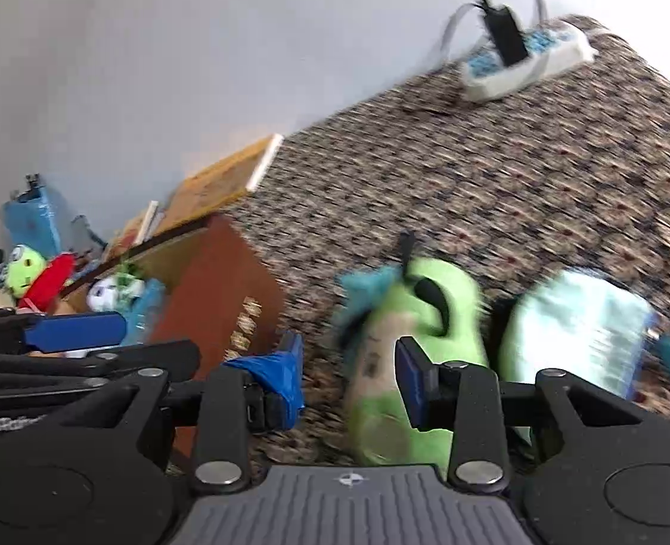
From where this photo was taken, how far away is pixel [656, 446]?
5.4 centimetres from the camera.
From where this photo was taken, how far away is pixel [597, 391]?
7.6 centimetres from the camera.
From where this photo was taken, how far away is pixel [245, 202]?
68.1 centimetres from the camera.
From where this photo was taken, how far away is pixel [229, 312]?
35.4 centimetres from the camera.
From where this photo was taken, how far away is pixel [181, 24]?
67.3 centimetres from the camera.
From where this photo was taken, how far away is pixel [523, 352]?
19.9 centimetres from the camera.
